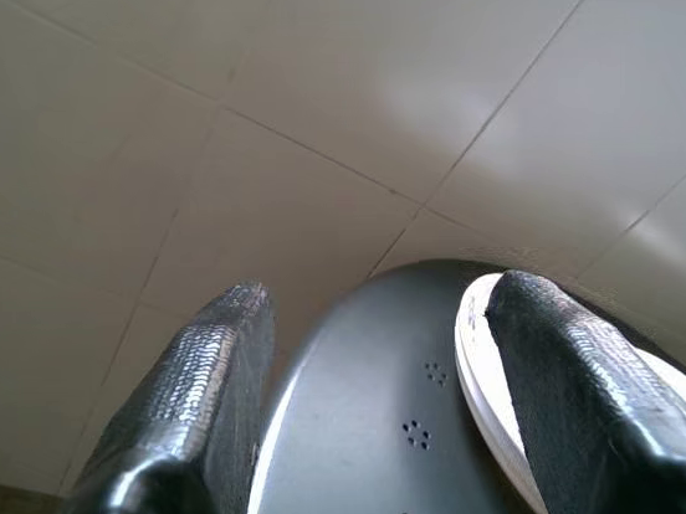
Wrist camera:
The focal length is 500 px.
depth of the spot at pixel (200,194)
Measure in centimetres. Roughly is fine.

46

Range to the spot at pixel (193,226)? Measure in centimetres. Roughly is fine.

48

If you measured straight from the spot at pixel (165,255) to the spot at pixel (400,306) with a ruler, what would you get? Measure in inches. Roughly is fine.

10

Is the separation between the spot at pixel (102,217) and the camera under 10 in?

No

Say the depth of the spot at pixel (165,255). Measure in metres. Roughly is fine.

0.49

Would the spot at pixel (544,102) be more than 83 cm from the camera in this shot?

No

